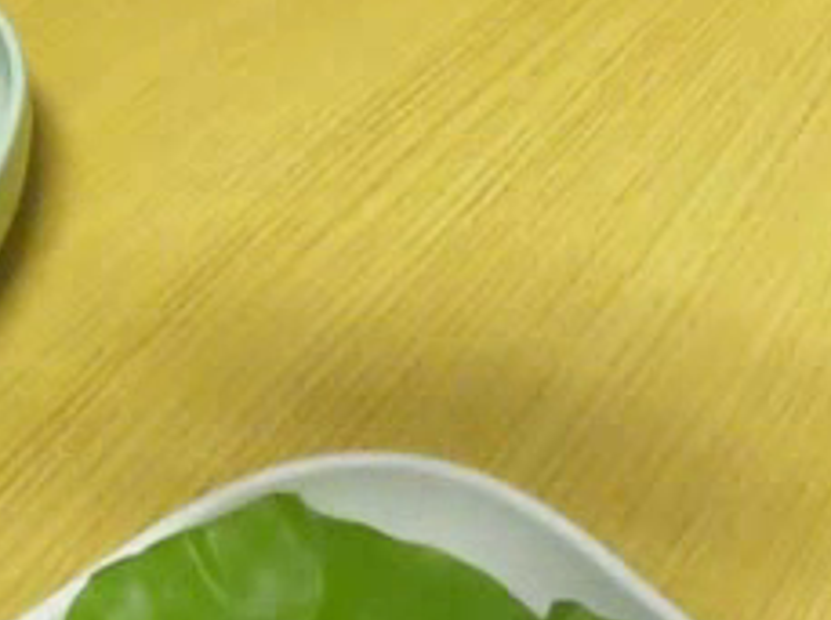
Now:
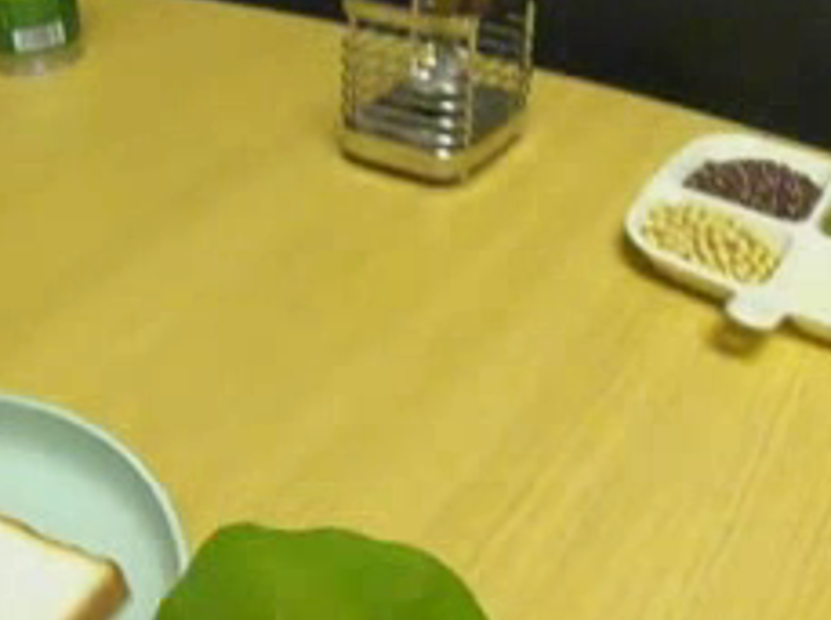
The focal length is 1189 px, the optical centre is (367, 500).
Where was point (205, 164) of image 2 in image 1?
out of view
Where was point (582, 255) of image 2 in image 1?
out of view
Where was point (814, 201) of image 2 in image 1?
out of view
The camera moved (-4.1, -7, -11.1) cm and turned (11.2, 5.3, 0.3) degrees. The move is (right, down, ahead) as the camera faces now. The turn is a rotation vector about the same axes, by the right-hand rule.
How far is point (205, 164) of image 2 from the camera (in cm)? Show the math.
Same point in image 1: out of view, so can't triangulate
Depth ≈ 61.1 cm
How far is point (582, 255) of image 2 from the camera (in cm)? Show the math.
Same point in image 1: out of view, so can't triangulate
Depth ≈ 54.3 cm
